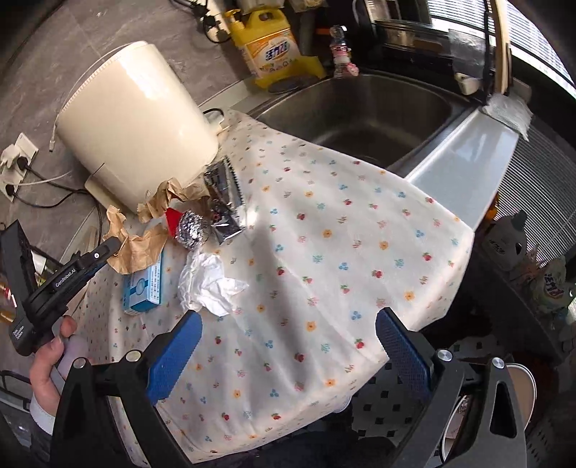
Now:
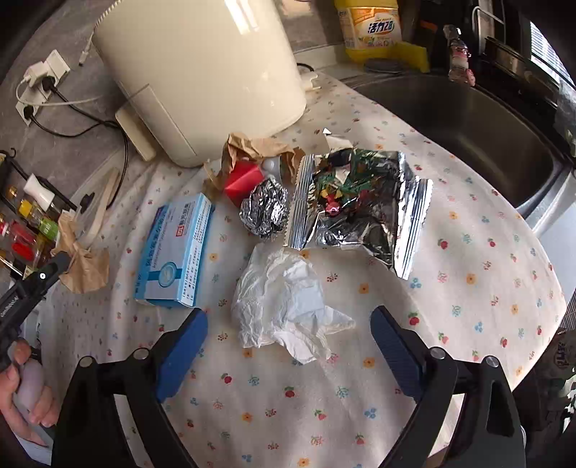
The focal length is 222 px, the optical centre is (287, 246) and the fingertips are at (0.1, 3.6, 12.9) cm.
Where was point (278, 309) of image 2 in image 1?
[198, 284]
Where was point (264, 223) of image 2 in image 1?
[188, 239]
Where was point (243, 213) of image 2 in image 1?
[177, 236]
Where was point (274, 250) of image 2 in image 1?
[196, 253]
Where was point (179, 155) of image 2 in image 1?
[137, 208]
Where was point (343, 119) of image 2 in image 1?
[240, 150]
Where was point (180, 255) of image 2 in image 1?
[146, 272]
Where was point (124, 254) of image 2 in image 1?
[113, 287]
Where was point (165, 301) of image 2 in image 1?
[141, 303]
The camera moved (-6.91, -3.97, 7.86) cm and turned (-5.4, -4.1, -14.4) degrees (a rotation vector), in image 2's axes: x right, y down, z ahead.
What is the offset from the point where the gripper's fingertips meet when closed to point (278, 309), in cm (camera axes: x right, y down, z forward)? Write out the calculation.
Same point in image 1: (198, 284)
Lens distortion: small
With the camera's turn undone = (198, 284) rotated by (5.4, 4.1, 14.4) degrees = (213, 242)
Shift in y = 242 − 309 = -67 px
Pixels from centre = 242 − 246 = -4 px
Depth = (focal length × move down − pixels from centre × move ahead) ÷ shift = (222 × (-3.97) − (-4) × 7.86) ÷ (-67) = (-881.34 − (-31.44)) ÷ (-67) = -849.9 ÷ (-67) = 12.7 cm
Right of the camera = (x − centre x) × depth ÷ focal length = (278 − 287) × 12.7 ÷ 222 = -0.5 cm
Down from the camera = (y − centre y) × depth ÷ focal length = (309 − 246) × 12.7 ÷ 222 = 3.6 cm
Offset = (right, down, depth) − fingertips = (-0.5, 3.6, 12.7) − (0.1, 3.6, 12.9) = (-0.6, 0.0, -0.2) cm
Is that point where the fingertips would close? yes
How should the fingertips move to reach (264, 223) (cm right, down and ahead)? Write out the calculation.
Same point in image 1: (188, 239)
Lens distortion: too large to triangulate
Estimated depth ≈ 15.2 cm
Right of the camera = (x − centre x) × depth ÷ focal length = (264 − 287) × 15.2 ÷ 222 = -1.6 cm
Down from the camera = (y − centre y) × depth ÷ focal length = (223 − 246) × 15.2 ÷ 222 = -1.6 cm
Offset = (right, down, depth) − fingertips = (-1.6, -1.6, 15.2) − (0.1, 3.6, 12.9) = (-1.7, -5.2, 2.3) cm
Is that point where the fingertips would close? no
